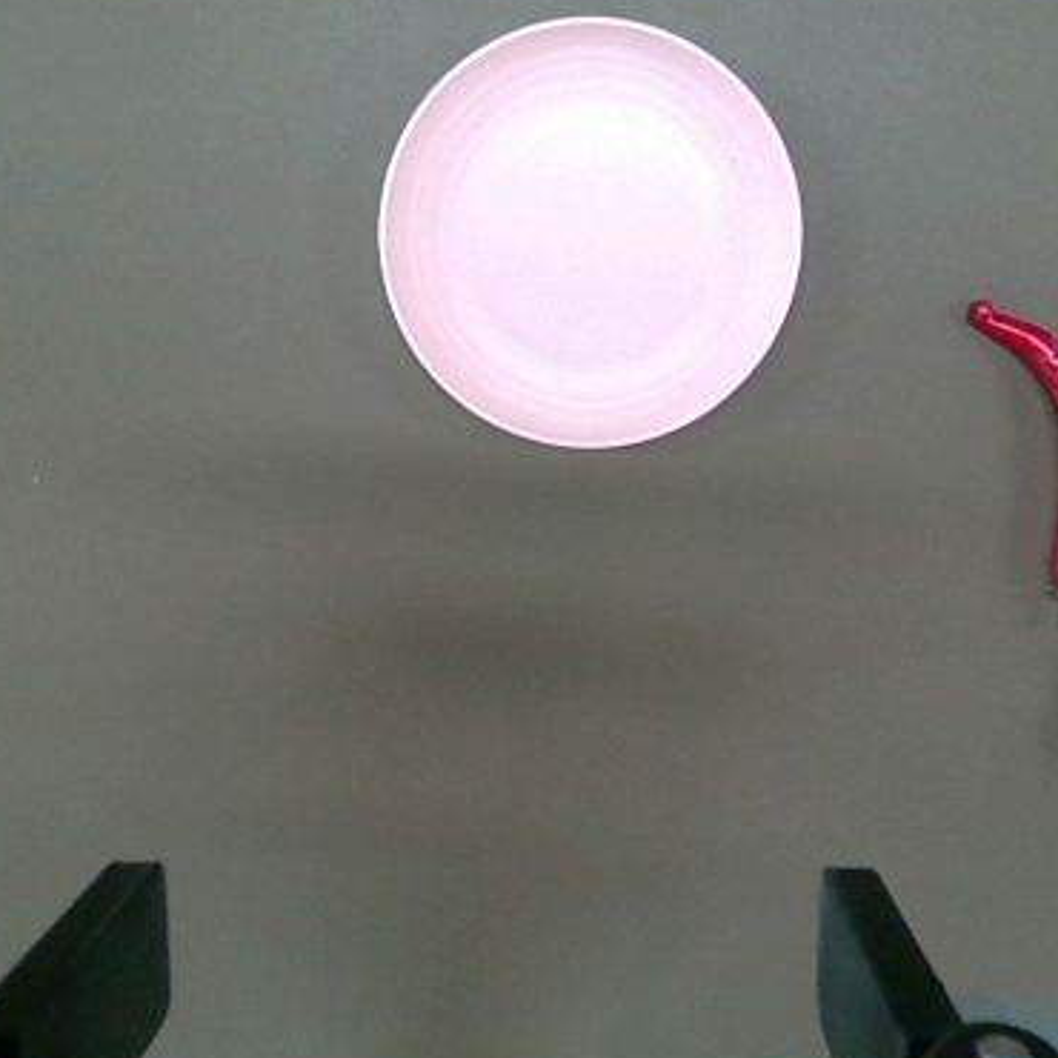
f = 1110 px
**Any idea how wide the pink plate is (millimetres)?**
Approx. 195 millimeters.

